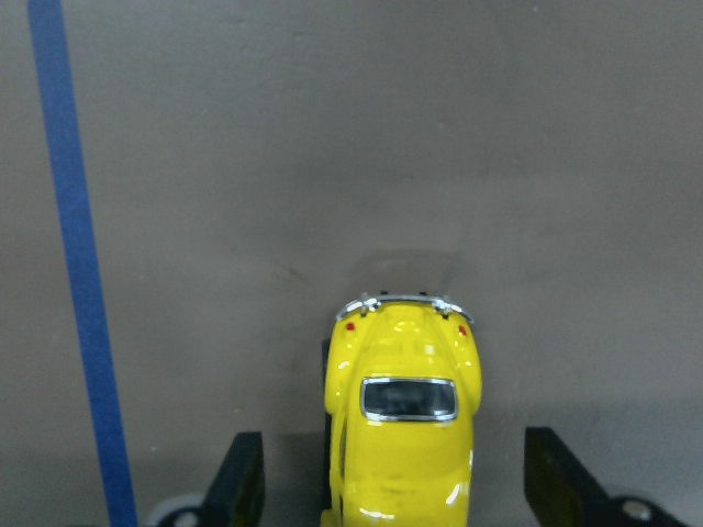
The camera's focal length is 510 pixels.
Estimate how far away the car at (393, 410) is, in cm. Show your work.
Actual size ≈ 4.3 cm
Edges: (324, 410), (476, 412)
Apparent size = √((476 - 324)² + (412 - 410)²) = 152 px
Depth = focal length · actual size / apparent size = 510 · 4.3 / 152 = 14.4 cm
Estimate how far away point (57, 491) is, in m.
0.179
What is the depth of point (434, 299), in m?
0.153
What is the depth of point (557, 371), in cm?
17.0
